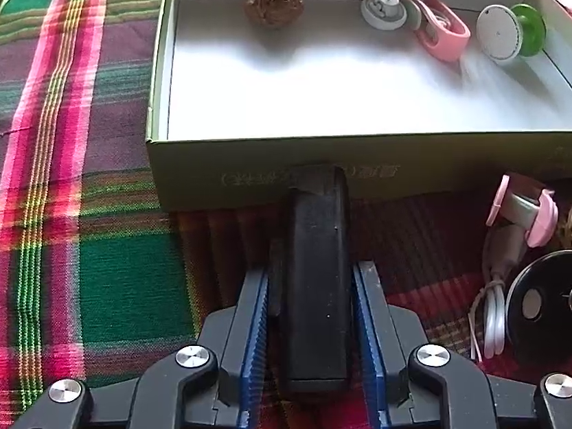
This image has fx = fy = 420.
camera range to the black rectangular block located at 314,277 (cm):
11
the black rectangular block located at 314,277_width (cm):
2
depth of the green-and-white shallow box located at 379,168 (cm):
14
